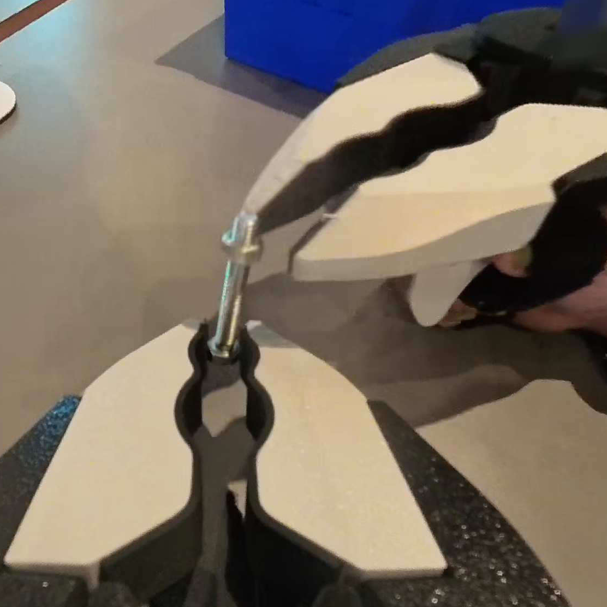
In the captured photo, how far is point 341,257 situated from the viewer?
0.10 meters

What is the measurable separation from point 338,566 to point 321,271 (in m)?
0.06

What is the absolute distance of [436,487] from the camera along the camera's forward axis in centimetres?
7.8

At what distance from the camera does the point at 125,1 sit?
0.40 meters

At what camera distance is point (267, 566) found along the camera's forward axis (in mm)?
69

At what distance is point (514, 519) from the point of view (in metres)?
0.17

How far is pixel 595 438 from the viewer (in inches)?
8.19

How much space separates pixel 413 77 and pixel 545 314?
0.412 ft

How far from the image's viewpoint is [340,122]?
130mm

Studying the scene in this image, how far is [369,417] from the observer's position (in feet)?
0.30

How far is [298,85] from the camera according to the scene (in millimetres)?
360

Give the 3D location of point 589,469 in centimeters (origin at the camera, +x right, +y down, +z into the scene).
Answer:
(11.1, 7.0, 19.7)

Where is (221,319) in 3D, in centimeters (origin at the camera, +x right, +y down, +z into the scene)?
(-2.4, 0.5, 12.0)

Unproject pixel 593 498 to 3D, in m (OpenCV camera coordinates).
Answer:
(0.109, 0.078, 0.189)
